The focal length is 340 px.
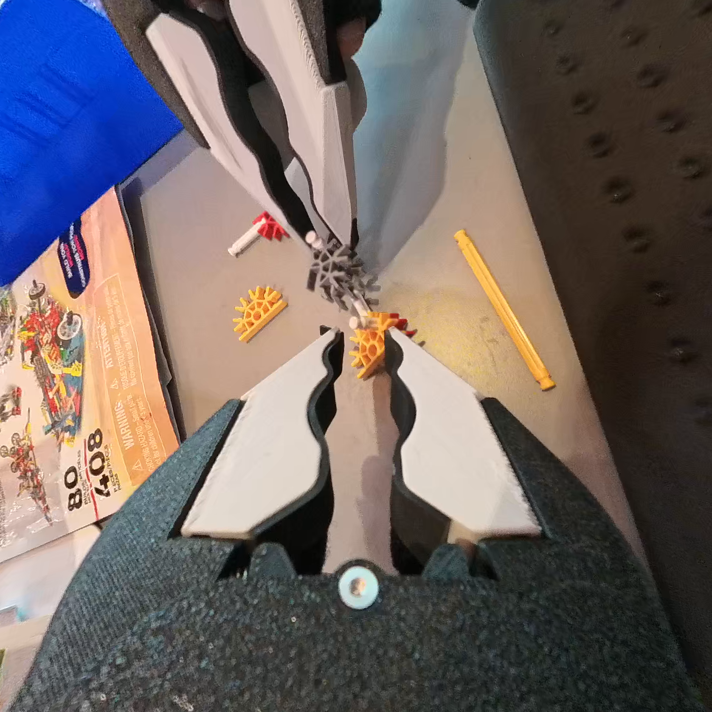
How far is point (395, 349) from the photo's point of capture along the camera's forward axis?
0.396 ft

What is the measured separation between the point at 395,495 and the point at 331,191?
126 millimetres

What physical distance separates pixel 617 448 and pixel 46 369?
393 millimetres

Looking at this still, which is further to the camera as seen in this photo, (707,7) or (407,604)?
(707,7)

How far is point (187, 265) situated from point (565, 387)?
25.2 cm

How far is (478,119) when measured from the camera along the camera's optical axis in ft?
0.601

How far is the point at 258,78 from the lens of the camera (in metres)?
0.161

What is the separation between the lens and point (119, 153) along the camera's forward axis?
0.919 feet

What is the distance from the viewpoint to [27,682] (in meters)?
0.047

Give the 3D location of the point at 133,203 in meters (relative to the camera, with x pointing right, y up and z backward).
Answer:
(-0.181, 0.124, -0.293)

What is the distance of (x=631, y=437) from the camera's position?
0.122m

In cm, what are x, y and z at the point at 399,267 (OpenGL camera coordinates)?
(2.5, 4.7, -18.7)

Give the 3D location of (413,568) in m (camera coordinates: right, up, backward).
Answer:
(0.028, -0.101, -0.157)

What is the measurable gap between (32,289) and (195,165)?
0.188m

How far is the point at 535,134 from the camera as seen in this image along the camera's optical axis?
0.153 meters

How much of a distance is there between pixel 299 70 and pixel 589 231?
0.123 metres

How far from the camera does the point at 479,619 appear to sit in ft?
0.150

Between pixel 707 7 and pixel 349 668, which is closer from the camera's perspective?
pixel 349 668

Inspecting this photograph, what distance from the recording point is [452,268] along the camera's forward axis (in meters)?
0.175

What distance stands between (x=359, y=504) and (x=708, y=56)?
23.4cm

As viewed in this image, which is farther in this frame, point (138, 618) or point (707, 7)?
point (707, 7)
